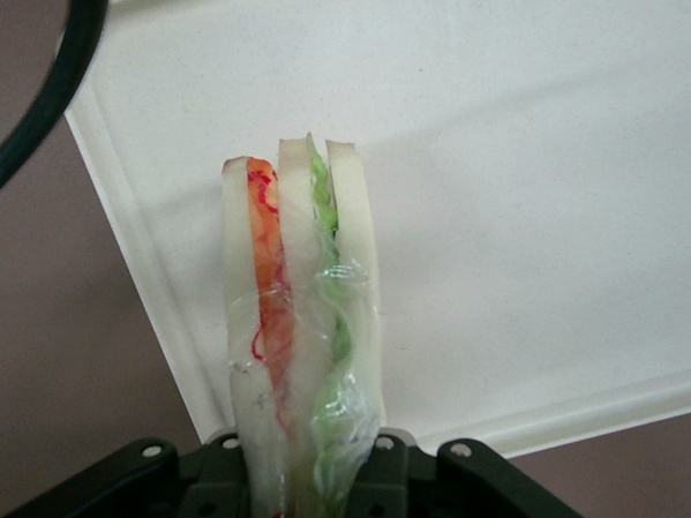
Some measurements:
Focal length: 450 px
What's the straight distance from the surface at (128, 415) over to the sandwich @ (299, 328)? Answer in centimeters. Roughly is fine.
around 19 cm
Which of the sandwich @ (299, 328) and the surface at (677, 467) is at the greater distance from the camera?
the surface at (677, 467)
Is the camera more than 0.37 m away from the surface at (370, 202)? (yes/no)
no
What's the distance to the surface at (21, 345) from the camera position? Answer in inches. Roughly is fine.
around 9 in
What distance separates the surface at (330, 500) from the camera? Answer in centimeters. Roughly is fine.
around 9 cm
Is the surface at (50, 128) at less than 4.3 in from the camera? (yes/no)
no
